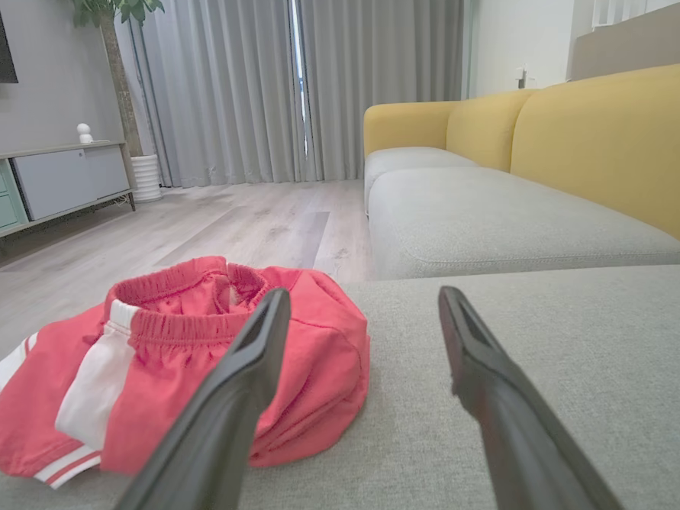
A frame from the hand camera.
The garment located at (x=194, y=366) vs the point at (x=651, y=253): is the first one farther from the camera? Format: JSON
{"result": false}
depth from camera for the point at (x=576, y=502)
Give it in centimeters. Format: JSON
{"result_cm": 4.9}
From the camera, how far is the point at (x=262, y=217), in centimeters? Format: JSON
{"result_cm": 241.5}
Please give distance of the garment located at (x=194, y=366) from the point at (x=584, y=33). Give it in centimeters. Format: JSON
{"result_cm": 212.0}
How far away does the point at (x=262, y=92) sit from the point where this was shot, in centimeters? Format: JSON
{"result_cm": 357.9}
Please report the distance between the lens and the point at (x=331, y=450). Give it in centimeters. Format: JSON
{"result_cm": 22.5}
